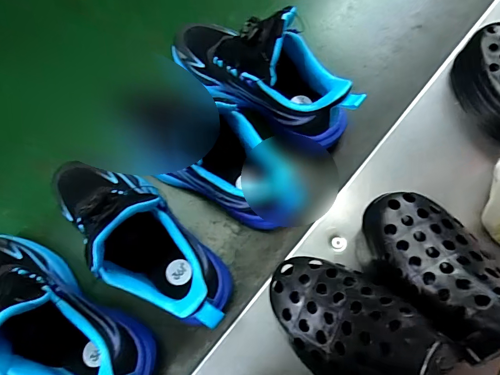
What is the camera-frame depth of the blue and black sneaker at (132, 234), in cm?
38.3
